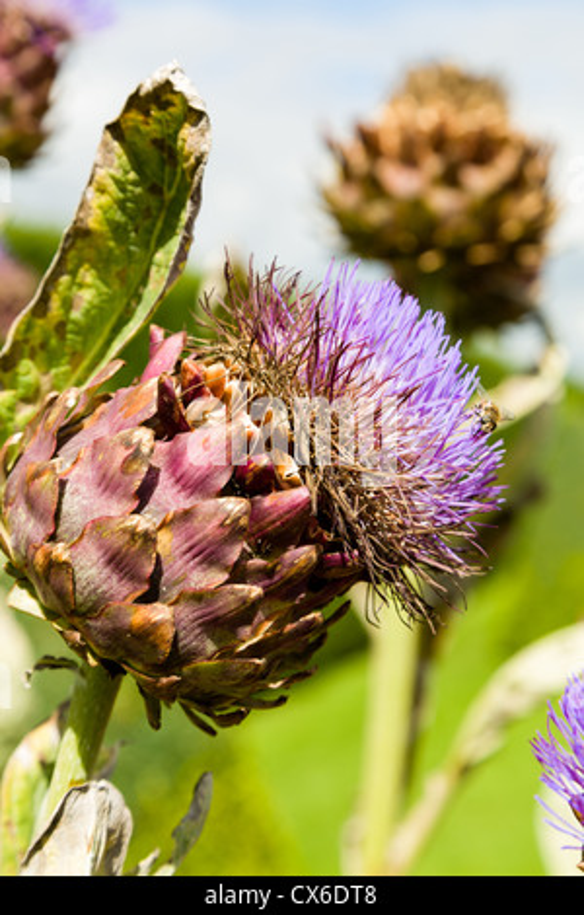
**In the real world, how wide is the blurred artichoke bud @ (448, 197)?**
0.090 meters

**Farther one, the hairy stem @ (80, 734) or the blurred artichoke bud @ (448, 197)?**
the blurred artichoke bud

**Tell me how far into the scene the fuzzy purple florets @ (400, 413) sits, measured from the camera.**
0.315 meters

